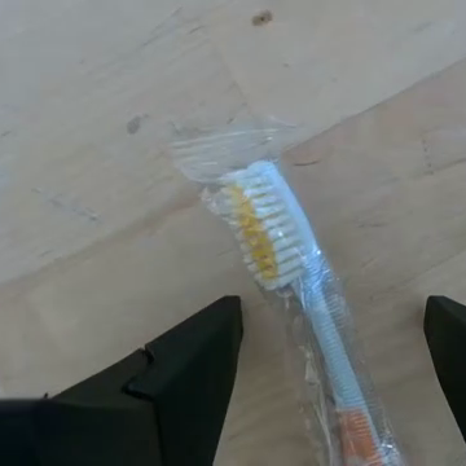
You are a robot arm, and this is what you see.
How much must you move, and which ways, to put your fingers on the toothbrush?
left 1.8 cm, then up 2.5 cm, then forward 0.6 cm

